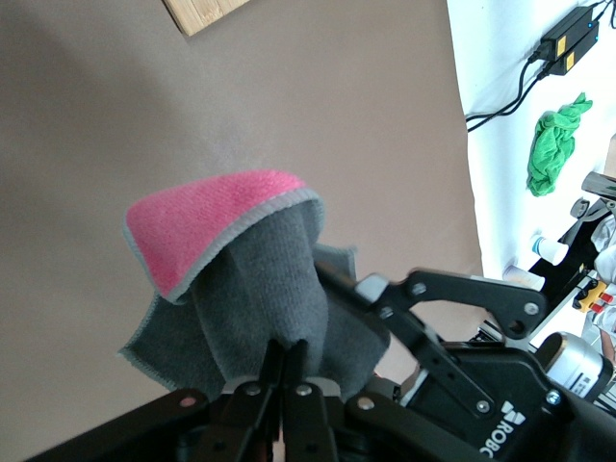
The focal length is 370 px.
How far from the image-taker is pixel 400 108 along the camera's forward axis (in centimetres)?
56.5

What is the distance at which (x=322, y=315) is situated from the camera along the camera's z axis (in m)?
0.164

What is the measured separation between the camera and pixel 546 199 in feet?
3.285

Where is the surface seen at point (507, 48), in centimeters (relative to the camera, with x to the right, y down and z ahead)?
(34.2, -32.4, 64.3)

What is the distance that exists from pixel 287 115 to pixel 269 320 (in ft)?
1.181

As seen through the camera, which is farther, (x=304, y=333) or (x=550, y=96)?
(x=550, y=96)

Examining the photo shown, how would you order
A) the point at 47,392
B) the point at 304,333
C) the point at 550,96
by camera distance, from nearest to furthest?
the point at 304,333, the point at 47,392, the point at 550,96

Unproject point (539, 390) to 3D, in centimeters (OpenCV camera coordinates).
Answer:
(11.7, 7.9, 18.9)

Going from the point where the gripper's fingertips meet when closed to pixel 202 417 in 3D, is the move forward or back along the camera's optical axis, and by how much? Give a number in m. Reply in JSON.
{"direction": "back", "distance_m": 0.055}

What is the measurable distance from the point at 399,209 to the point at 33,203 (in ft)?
1.732

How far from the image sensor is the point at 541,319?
0.637 feet

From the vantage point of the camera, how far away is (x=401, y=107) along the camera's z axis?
565 millimetres

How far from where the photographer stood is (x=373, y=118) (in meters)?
0.544

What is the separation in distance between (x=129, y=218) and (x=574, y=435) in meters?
0.230

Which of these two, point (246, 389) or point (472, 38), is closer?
point (246, 389)

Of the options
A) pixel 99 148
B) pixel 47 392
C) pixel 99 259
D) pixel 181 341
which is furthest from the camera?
pixel 47 392

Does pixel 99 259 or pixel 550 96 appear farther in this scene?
pixel 550 96

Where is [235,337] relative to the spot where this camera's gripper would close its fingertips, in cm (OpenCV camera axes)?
(-2.3, -1.7, 0.1)

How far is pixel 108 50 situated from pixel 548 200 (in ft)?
3.517

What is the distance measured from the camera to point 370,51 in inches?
19.28

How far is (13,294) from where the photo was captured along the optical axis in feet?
1.243

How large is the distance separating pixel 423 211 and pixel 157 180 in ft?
1.597

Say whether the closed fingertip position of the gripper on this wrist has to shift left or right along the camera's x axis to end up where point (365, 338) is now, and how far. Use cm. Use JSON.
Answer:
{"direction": "right", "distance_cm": 3.7}

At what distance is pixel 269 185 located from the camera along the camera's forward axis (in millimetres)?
152

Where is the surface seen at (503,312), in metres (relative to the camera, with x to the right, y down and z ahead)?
(0.102, 0.041, 0.197)

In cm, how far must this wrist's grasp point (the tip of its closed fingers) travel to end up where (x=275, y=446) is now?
3.5
